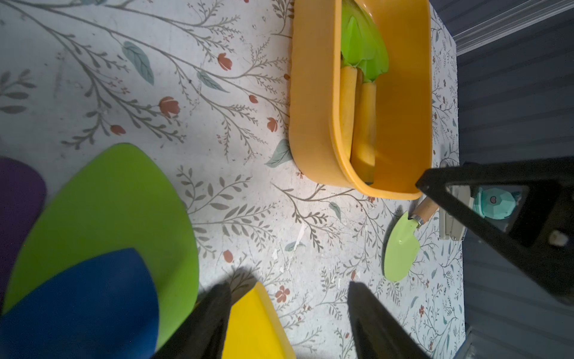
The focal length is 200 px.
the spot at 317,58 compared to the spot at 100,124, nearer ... The spot at 100,124
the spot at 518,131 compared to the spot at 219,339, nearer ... The spot at 219,339
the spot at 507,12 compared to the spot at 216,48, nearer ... The spot at 216,48
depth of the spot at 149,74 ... 0.121 meters
